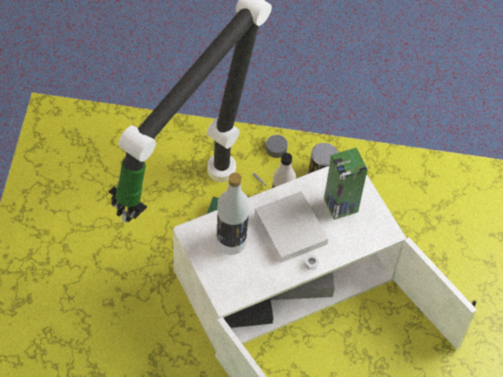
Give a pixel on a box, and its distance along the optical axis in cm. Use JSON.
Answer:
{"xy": [345, 183], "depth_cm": 324.0}

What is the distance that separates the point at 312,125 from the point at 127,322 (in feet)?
5.171

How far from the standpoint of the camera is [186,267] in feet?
11.054

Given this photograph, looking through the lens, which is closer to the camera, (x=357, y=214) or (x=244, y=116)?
(x=357, y=214)

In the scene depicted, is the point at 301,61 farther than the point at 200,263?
Yes

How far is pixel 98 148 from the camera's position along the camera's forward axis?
3.726 metres

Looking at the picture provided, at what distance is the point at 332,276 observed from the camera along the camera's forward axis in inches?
136.82

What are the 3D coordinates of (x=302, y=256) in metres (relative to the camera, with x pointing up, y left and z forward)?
(-0.169, -0.126, 3.323)

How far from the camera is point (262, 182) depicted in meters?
3.685

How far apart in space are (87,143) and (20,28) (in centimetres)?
139.9

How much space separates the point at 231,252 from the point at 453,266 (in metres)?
0.652

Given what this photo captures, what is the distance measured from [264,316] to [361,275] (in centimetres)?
30.0

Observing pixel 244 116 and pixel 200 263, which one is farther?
pixel 244 116

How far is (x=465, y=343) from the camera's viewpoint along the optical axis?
3.458 metres

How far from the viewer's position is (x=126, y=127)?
3768 millimetres

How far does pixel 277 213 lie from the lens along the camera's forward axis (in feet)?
10.991

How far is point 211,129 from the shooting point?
352.4 cm

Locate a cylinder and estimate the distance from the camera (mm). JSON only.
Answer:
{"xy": [276, 146], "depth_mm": 3722}

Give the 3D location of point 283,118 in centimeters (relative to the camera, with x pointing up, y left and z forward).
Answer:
(25.2, -11.5, 482.2)
